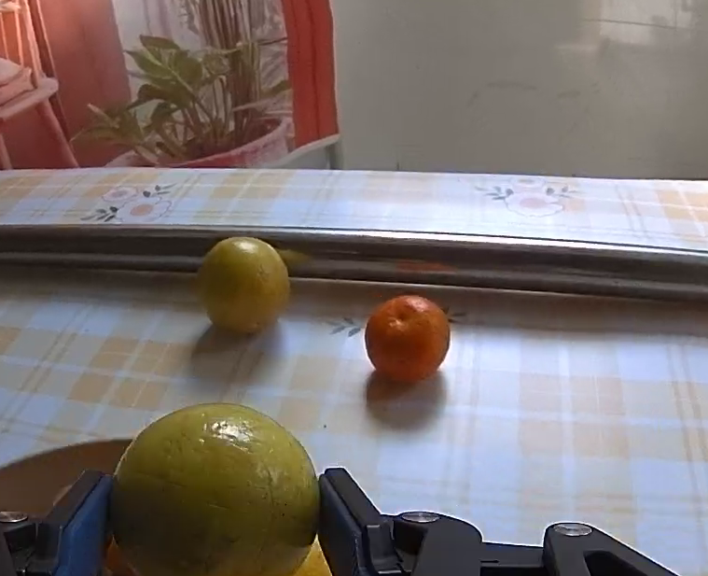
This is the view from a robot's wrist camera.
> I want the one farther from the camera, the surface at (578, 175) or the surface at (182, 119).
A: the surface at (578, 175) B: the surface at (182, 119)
A
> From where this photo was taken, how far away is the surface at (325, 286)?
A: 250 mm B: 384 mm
B
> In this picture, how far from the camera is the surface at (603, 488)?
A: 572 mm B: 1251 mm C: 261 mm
C
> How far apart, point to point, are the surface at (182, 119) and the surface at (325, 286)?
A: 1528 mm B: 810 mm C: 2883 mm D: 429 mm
B
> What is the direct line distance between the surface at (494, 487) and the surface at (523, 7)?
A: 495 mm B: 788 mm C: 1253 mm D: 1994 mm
C
